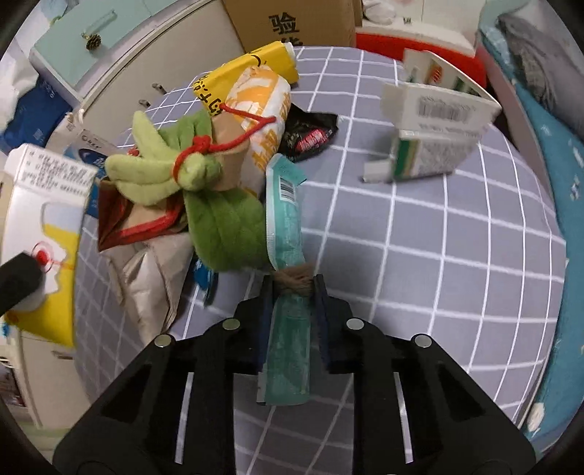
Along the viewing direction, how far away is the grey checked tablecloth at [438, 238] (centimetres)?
about 12.1 centimetres
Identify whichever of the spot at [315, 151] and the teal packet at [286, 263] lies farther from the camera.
the spot at [315, 151]
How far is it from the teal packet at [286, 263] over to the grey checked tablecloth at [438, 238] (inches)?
about 3.8 inches
